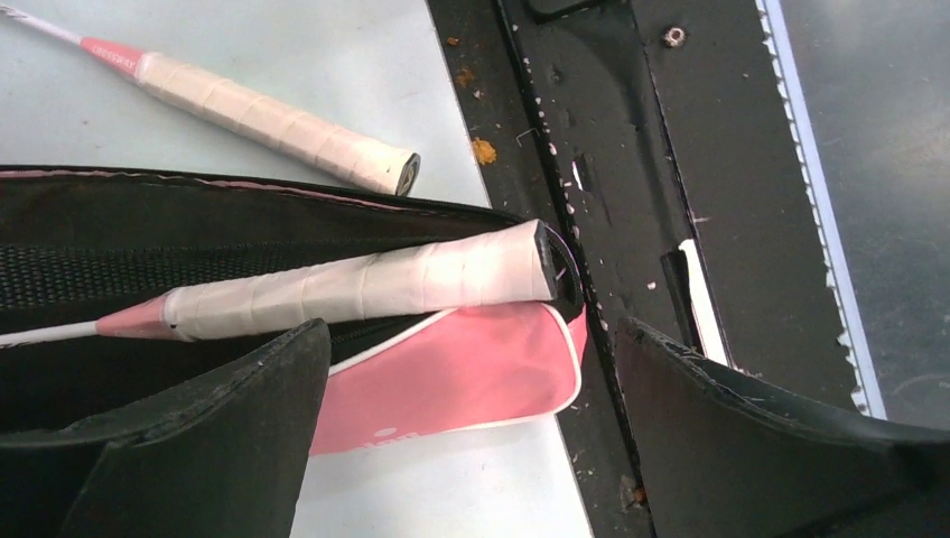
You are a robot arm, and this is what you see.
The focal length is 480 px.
Is the closest approach of the TCP's axis to the white-wrapped racket handle at [483, 269] within 2.5 cm? Answer yes or no.
yes
How far ahead along the tool axis is the white-wrapped racket handle at [483, 269] from the TCP (cm)?
That'd be 3.3 cm.
